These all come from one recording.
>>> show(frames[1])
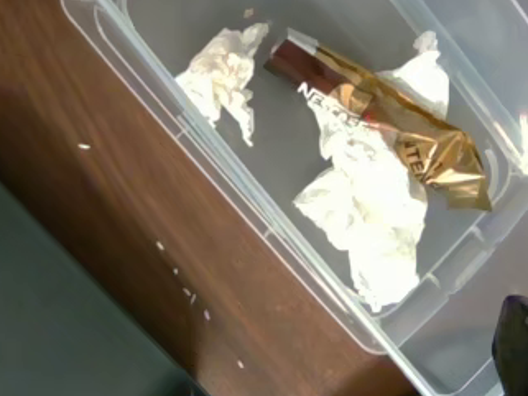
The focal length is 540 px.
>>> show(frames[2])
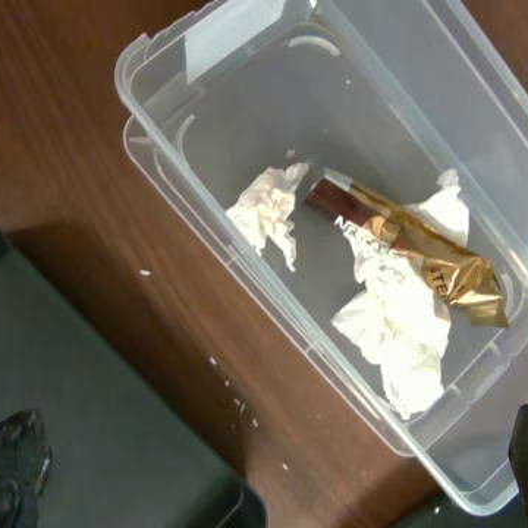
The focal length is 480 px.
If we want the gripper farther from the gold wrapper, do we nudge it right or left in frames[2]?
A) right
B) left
B

